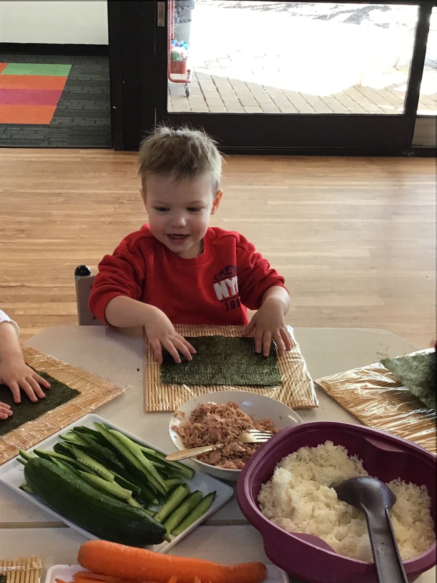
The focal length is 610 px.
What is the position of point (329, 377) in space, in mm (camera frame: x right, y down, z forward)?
(190, 147, 1038)

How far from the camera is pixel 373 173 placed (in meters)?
3.98

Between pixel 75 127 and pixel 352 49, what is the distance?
2039mm

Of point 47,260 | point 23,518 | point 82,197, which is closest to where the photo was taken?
point 23,518

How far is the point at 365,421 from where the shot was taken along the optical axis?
92 centimetres

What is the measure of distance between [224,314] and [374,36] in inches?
131

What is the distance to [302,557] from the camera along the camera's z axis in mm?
607

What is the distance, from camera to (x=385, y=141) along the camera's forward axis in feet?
14.0

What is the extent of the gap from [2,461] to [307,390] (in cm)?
48

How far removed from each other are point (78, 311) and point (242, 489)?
0.79 m

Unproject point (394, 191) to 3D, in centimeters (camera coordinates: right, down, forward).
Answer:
(103, -59, 357)

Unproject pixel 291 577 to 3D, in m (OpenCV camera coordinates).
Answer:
(0.08, 0.32, 0.68)

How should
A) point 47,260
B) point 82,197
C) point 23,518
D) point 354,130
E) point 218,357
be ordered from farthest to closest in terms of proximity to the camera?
point 354,130 > point 82,197 > point 47,260 > point 218,357 > point 23,518

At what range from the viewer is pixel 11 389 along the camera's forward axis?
975mm

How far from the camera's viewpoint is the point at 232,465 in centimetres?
78

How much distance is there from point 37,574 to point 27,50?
6.66 meters

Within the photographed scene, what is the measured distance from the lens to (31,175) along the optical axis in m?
3.72

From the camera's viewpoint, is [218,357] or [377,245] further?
[377,245]

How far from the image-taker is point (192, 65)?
4.01 m

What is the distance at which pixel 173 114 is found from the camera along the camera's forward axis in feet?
13.3

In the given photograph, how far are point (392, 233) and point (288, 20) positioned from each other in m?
1.79

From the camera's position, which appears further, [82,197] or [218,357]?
[82,197]

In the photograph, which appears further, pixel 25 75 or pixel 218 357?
pixel 25 75
